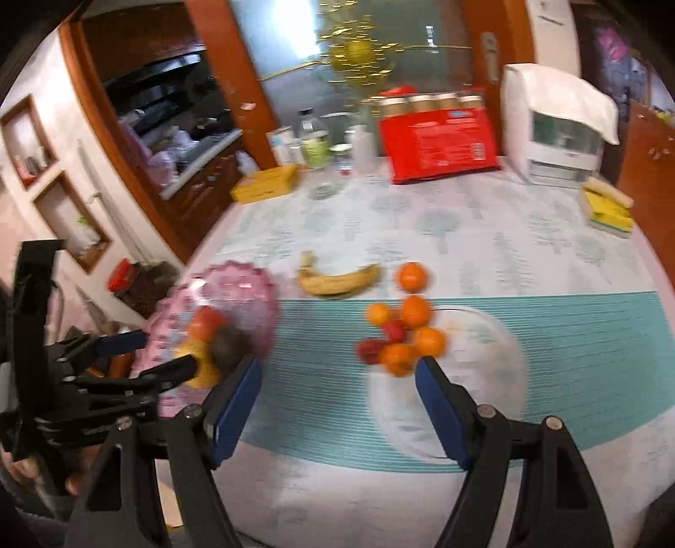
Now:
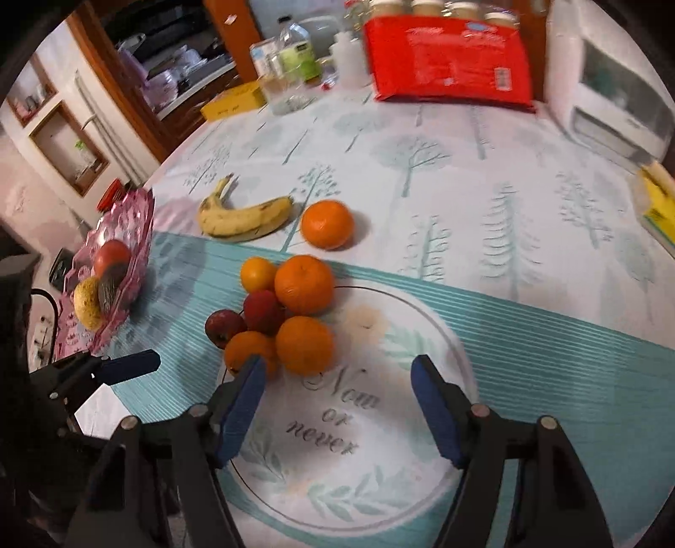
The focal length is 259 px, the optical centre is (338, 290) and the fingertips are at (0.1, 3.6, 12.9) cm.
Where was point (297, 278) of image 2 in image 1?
[416, 307]
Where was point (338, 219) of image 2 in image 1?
[421, 273]
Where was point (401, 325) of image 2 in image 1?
[474, 324]
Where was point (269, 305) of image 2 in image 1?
[402, 328]
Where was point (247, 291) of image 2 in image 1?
[375, 326]
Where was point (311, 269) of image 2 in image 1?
[423, 302]
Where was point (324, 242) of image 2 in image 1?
[415, 288]
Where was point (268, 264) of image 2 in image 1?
[386, 306]
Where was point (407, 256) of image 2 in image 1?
[460, 288]
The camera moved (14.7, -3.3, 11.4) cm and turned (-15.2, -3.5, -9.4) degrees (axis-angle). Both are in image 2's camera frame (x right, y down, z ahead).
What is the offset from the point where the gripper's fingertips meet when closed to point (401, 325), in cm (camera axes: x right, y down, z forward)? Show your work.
Same point in image 1: (474, 324)
Lens distortion: too large to triangulate
Depth by eye ≈ 18.6 cm
Right of the camera ≈ 4.7 cm
Down from the camera ≈ 2.6 cm
Offset = (right, down, depth) − fingertips = (4.7, 2.6, 18.6) − (0.1, 3.6, 12.9) = (4.6, -1.0, 5.7) cm
Between the fingers? no
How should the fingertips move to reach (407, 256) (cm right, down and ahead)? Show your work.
Same point in image 1: (460, 288)
Lens distortion: too large to triangulate
Depth by eye ≈ 21.1 cm
Right of the camera ≈ 5.8 cm
Down from the camera ≈ -2.8 cm
Offset = (right, down, depth) − fingertips = (5.8, -2.8, 21.1) − (0.1, 3.6, 12.9) = (5.7, -6.4, 8.2) cm
Between the fingers? no
